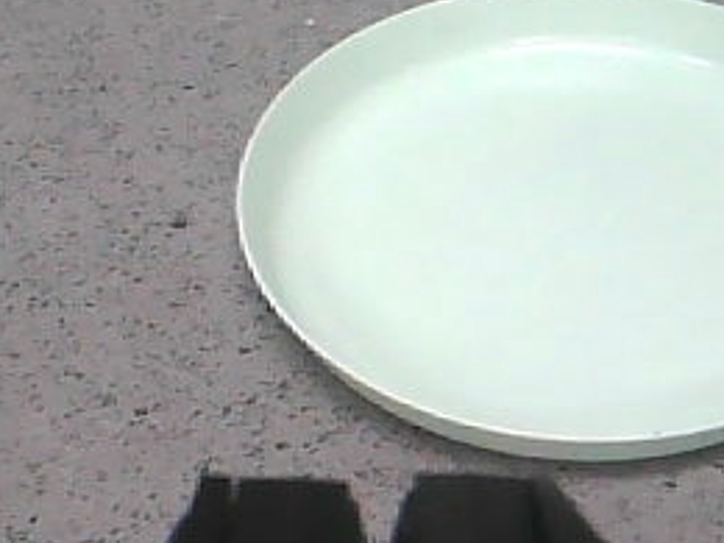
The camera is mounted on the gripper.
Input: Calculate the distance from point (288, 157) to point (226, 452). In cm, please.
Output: about 10.3 cm
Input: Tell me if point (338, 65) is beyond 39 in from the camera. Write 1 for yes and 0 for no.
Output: 0
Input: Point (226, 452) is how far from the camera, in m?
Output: about 0.336 m
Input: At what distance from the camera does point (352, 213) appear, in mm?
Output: about 394 mm
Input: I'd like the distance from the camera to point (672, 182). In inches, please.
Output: about 15.6 in
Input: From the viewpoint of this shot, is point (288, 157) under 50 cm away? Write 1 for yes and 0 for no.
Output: 1
